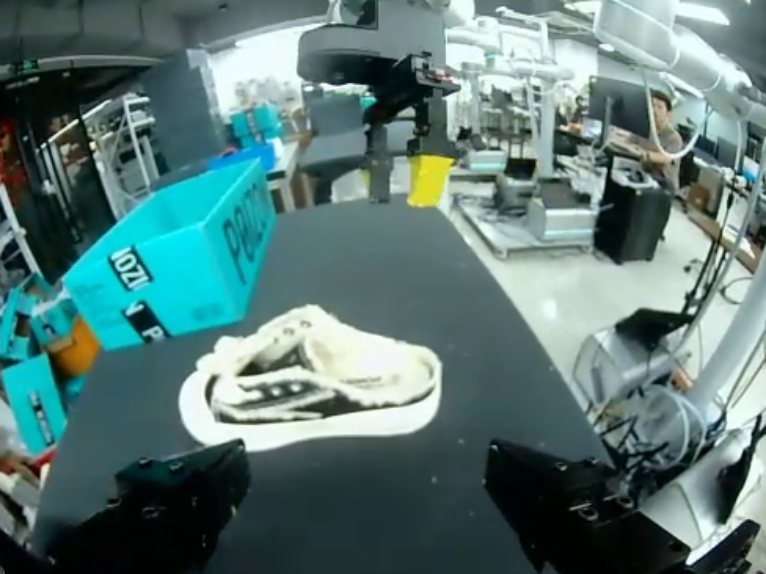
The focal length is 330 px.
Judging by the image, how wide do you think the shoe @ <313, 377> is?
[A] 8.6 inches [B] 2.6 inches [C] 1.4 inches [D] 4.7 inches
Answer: [D] 4.7 inches
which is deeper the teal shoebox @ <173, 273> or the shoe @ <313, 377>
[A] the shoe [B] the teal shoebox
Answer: [B] the teal shoebox
